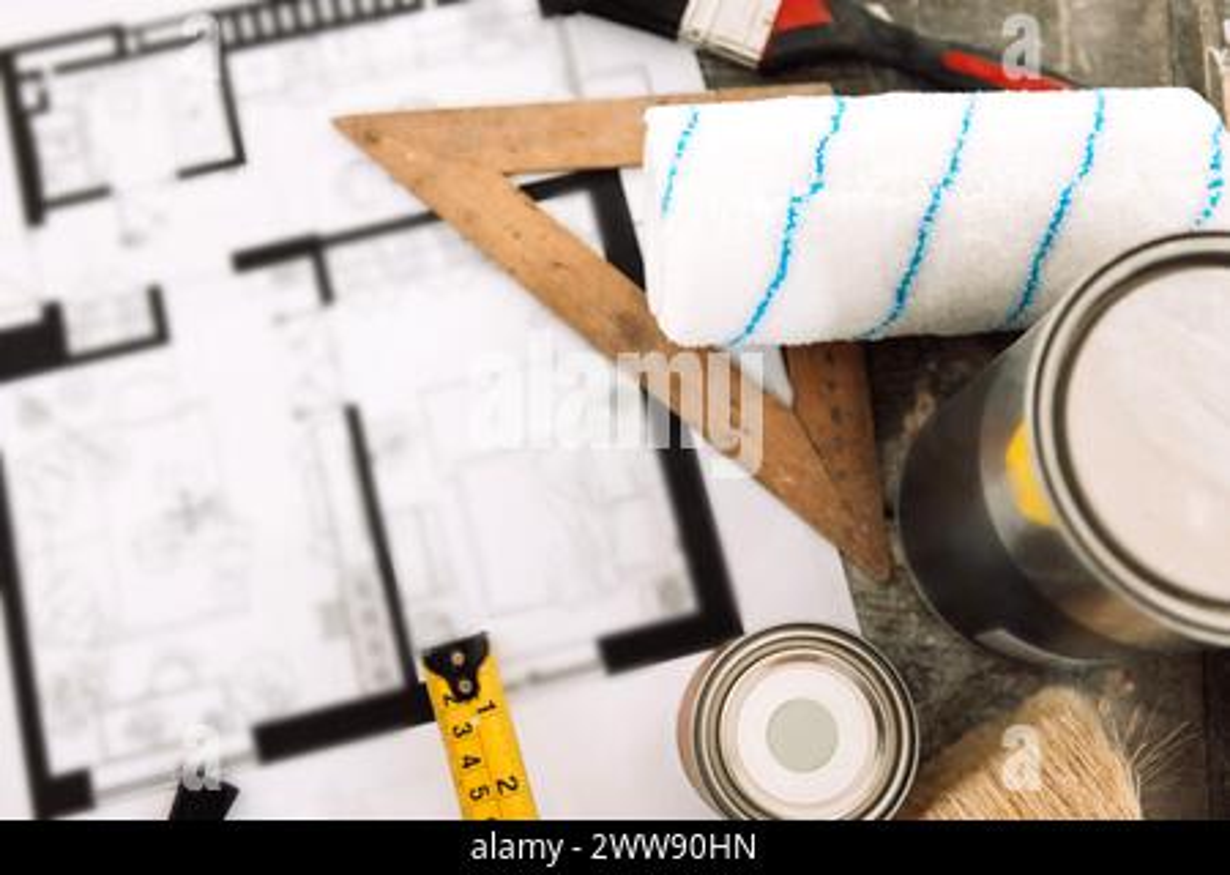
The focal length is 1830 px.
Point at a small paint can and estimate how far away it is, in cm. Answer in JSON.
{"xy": [799, 728], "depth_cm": 54.4}
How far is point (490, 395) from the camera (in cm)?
59.9
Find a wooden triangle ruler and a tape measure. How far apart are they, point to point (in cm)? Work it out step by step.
Wooden triangle ruler: pixel (616, 304), depth: about 59.3 cm
Tape measure: pixel (479, 731), depth: about 56.9 cm
Offset across the image: about 14.1 cm
Depth offset = 59.3 - 56.9 = 2.4 cm
Total distance = sqrt(offset across the image^2 + depth offset^2) = sqrt(14.1^2 + 2.4^2) = 14.3 cm
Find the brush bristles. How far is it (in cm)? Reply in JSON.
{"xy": [1034, 769], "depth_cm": 54.7}
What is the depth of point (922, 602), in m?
0.585
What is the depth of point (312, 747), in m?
0.579
